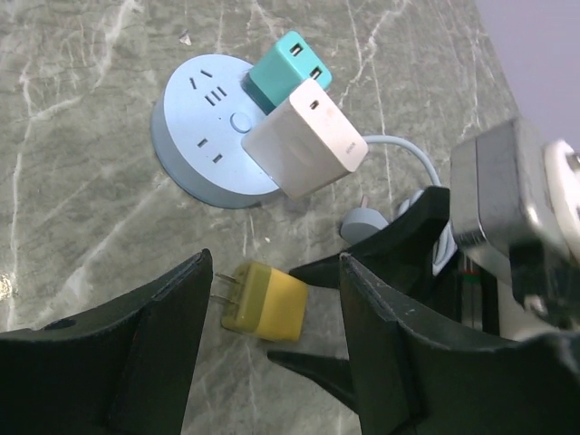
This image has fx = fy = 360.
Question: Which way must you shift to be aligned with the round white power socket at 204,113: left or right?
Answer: left

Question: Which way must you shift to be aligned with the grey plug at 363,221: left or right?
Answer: right

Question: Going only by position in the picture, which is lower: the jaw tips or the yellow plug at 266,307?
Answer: the yellow plug at 266,307

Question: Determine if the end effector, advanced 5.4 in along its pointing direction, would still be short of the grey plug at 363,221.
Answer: nope

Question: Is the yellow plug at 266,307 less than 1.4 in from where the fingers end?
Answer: nope

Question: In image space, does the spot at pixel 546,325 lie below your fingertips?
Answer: yep

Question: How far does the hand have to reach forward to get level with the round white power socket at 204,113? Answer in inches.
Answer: approximately 4.2 in

